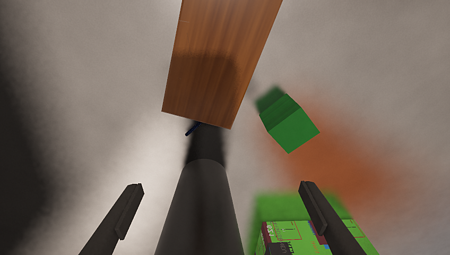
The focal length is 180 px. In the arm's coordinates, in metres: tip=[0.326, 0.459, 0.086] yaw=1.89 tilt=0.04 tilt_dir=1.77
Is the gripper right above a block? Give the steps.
Block: at (288, 124)
Going straight down, the gripper lands at: (217, 124)
Offset right in the image ~ 0.049 m
Offset up in the image ~ 0.014 m
Image right, in the arm's axes = (cos(yaw), sin(yaw)) = (cos(1.89), sin(1.89)) = (-0.314, 0.949)
Image up, in the arm's axes = (-sin(yaw), cos(yaw)) = (-0.949, -0.314)
Move = offset right * image right + offset up * image up = 0.049 * (-0.314, 0.949) + 0.014 * (-0.949, -0.314) = (-0.029, 0.042) m
New position = tip + move = (0.326, 0.459) + (-0.029, 0.042) = (0.297, 0.501) m
Distance to move = sqrt((-0.029)**2 + 0.042**2) = 0.051 m
Lined up (within 0.02 m)? 0.051 >= 0.02, so no
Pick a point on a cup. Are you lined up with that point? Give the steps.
Cup: at (201, 214)
Going straight down, the gripper lands at: (217, 124)
Offset right in the image ~ -0.013 m
Offset up in the image ~ -0.032 m
Image right, in the arm's axes = (cos(yaw), sin(yaw)) = (cos(1.89), sin(1.89)) = (-0.314, 0.949)
Image up, in the arm's axes = (-sin(yaw), cos(yaw)) = (-0.949, -0.314)
Move = offset right * image right + offset up * image up = -0.013 * (-0.314, 0.949) + (-0.032) * (-0.949, -0.314) = (0.034, -0.002) m
New position = tip + move = (0.326, 0.459) + (0.034, -0.002) = (0.360, 0.457) m
Distance to move = sqrt(0.034**2 + (-0.002)**2) = 0.034 m
Lined up (within 0.02 m)? 0.034 >= 0.02, so no
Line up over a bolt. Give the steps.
Bolt: at (193, 128)
Going straight down, the gripper lands at: (217, 124)
Offset right in the image ~ -0.020 m
Offset up in the image ~ -0.001 m
Image right, in the arm's axes = (cos(yaw), sin(yaw)) = (cos(1.89), sin(1.89)) = (-0.314, 0.949)
Image up, in the arm's axes = (-sin(yaw), cos(yaw)) = (-0.949, -0.314)
Move = offset right * image right + offset up * image up = -0.020 * (-0.314, 0.949) + (-0.001) * (-0.949, -0.314) = (0.007, -0.019) m
New position = tip + move = (0.326, 0.459) + (0.007, -0.019) = (0.333, 0.440) m
Distance to move = sqrt(0.007**2 + (-0.019)**2) = 0.02025 m
Lined up before moving (within 0.02 m)? 0.02025 >= 0.02, so no
